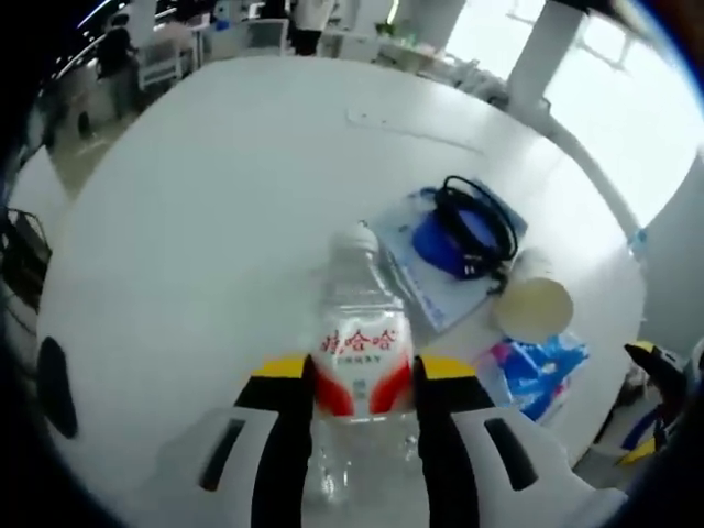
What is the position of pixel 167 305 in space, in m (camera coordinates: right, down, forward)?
(-0.146, 0.035, 0.129)

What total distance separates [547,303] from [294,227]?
0.22 metres

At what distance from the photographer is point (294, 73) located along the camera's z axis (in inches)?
17.34

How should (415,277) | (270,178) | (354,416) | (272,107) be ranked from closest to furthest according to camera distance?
(354,416), (415,277), (270,178), (272,107)

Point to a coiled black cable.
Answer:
[475, 226]

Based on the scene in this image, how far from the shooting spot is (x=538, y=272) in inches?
5.76

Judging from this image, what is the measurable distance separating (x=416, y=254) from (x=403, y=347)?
0.12 m

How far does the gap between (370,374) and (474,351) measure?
0.407 ft

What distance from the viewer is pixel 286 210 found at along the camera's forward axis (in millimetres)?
199

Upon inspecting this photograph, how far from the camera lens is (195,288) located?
142mm

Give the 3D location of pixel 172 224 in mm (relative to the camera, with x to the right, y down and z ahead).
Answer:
(-174, -31, 162)

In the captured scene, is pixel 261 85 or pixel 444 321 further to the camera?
pixel 261 85

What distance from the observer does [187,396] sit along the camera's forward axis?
0.10 m

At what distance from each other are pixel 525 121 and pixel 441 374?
1604 mm

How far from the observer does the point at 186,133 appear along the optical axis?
23.4cm

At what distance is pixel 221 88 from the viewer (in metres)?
0.34

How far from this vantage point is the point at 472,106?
660mm

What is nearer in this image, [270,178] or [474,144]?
[270,178]
